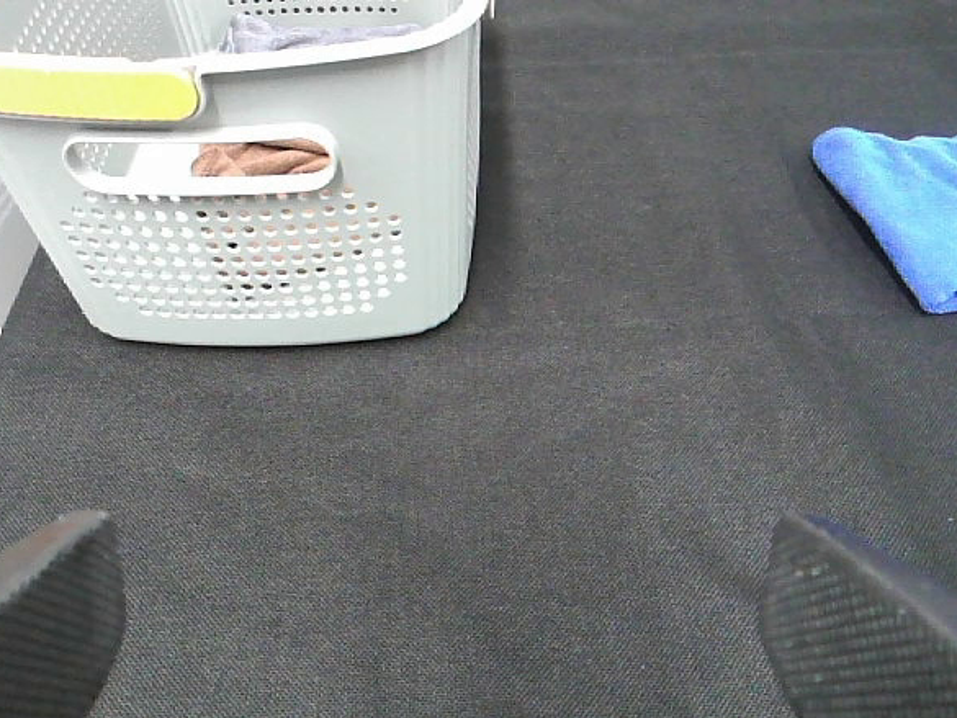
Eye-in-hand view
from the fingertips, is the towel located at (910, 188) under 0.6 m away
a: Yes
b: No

a: Yes

